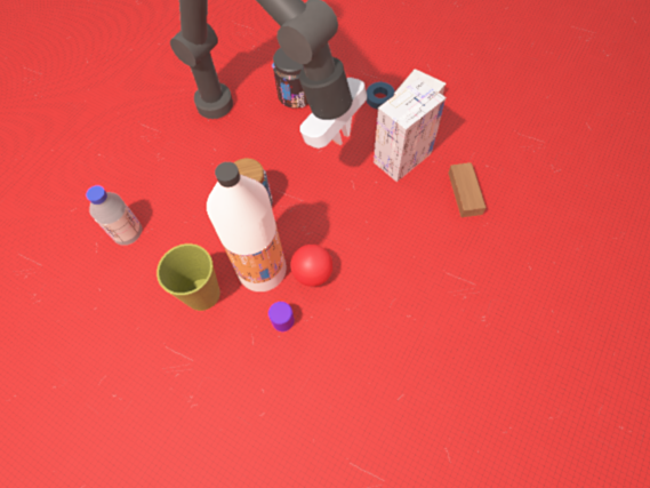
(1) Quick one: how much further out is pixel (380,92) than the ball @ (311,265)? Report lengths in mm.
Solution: 250 millimeters
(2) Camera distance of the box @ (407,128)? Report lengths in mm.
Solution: 837 millimeters
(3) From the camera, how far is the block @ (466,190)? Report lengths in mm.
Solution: 933 millimeters
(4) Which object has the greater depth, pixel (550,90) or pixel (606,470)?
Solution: pixel (550,90)
